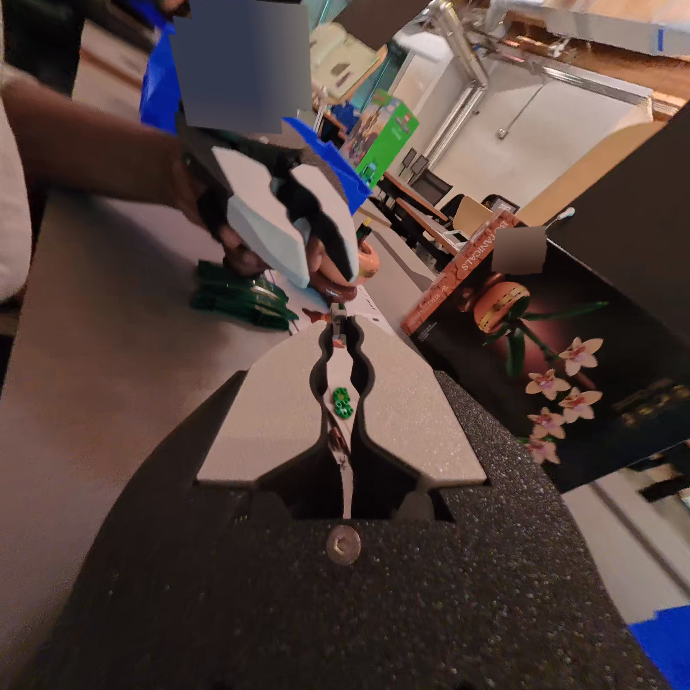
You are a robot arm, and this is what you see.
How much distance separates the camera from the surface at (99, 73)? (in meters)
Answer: 0.436
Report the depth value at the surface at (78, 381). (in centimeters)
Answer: 14.5
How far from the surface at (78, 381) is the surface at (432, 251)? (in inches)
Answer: 88.3
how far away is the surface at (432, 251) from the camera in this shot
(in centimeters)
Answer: 212.5
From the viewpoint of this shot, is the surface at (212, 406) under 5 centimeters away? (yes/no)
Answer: no
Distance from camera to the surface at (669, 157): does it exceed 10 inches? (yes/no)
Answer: yes
